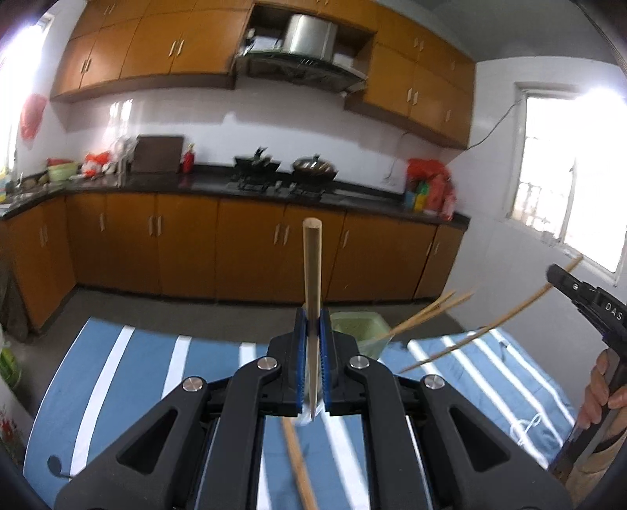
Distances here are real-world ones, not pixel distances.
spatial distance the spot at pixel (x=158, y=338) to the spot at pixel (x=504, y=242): 81.8 inches
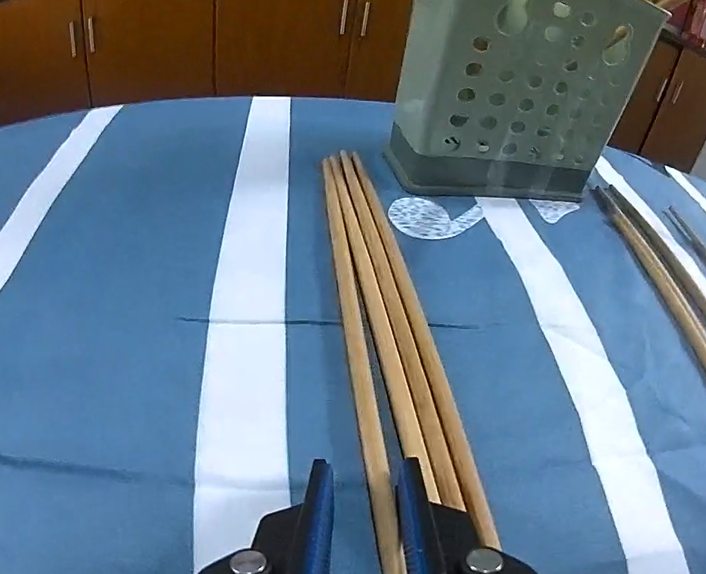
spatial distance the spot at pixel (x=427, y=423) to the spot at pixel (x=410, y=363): 0.9 inches
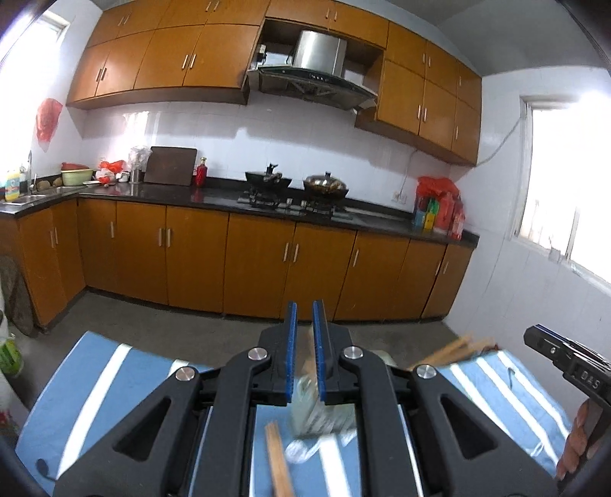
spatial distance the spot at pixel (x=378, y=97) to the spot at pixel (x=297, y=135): 27.4 inches
